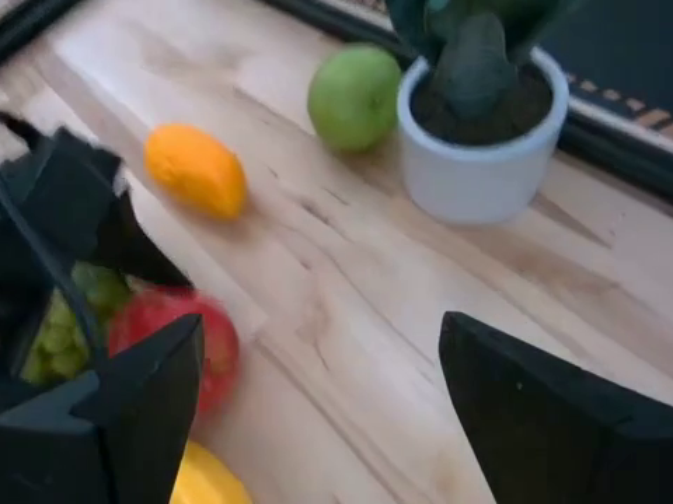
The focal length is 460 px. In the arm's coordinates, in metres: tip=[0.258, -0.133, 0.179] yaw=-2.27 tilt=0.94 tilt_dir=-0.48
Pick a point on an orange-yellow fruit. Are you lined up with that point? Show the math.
Orange-yellow fruit: pixel (191, 163)
Spot straight below the gripper: (395, 449)
Gap right in the picture ≈ -0.119 m
Gap up in the picture ≈ 0.195 m
Picture right, in the arm's axes = (cos(yaw), sin(yaw)) = (cos(-2.27), sin(-2.27)) = (-0.644, -0.765)
Picture up, in the arm's axes = (-sin(yaw), cos(yaw)) = (0.765, -0.644)
Move = gap right × picture right + gap up × picture up = -0.119 × (-0.644, -0.765) + 0.195 × (0.765, -0.644) = (0.226, -0.035) m
New position = tip + move = (0.258, -0.133) + (0.226, -0.035) = (0.484, -0.168) m
Length of the move = √(0.226² + (-0.035)²) = 0.229 m
Lined up (within 0.02 m)? 0.229 ≥ 0.02, so no
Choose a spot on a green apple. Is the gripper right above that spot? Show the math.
Green apple: pixel (354, 86)
Spot straight below the gripper: (395, 449)
Gap right in the picture ≈ 0.007 m (measured in the arm's xy plane; from this camera angle, the point appears left of the landing spot)
Gap up in the picture ≈ 0.224 m
Picture right, in the arm's axes = (cos(yaw), sin(yaw)) = (cos(-2.27), sin(-2.27)) = (-0.644, -0.765)
Picture up, in the arm's axes = (-sin(yaw), cos(yaw)) = (0.765, -0.644)
Move = gap right × picture right + gap up × picture up = 0.007 × (-0.644, -0.765) + 0.224 × (0.765, -0.644) = (0.167, -0.150) m
New position = tip + move = (0.258, -0.133) + (0.167, -0.150) = (0.425, -0.283) m
Length of the move = √(0.167² + (-0.150)²) = 0.224 m
Lined up (within 0.02 m)? 0.224 ≥ 0.02, so no
